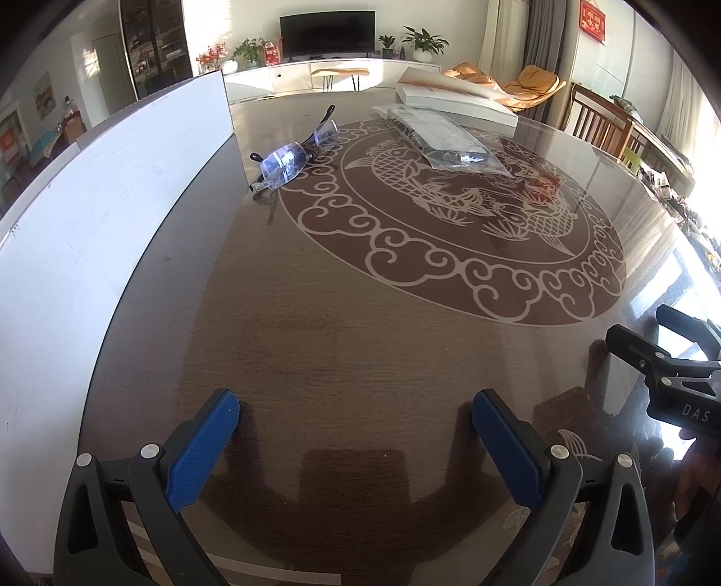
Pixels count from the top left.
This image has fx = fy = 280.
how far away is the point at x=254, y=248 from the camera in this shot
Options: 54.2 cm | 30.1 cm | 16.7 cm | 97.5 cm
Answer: 16.7 cm
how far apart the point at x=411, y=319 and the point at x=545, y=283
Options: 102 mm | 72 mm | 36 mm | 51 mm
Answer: 102 mm
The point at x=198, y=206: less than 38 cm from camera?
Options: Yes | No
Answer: Yes
